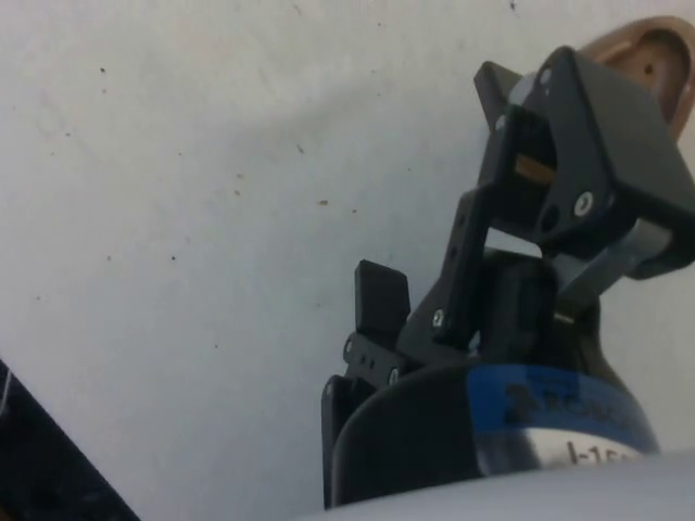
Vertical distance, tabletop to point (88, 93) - 0.0 cm.
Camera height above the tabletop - 33.4 cm.
